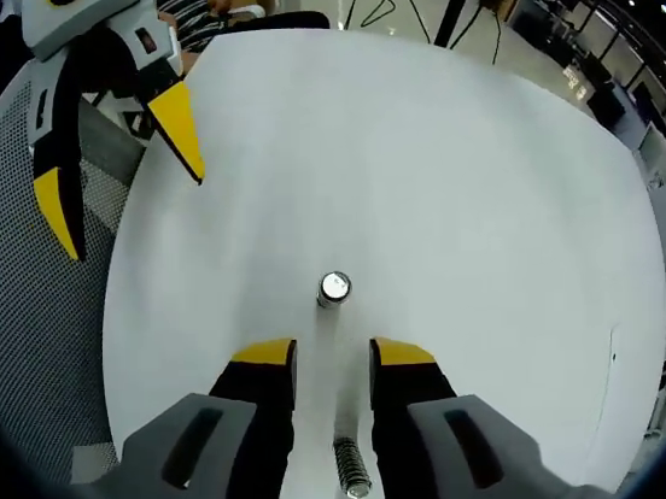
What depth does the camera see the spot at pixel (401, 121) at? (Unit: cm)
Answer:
22.1 centimeters
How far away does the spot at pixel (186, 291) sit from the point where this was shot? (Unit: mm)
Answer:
162 millimeters
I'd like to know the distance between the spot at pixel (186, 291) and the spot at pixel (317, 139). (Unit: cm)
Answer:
16.4 centimeters
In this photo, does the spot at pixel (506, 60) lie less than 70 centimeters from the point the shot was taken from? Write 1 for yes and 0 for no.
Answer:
0
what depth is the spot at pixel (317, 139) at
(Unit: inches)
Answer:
8.1 inches
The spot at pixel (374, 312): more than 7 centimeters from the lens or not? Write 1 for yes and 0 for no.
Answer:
1
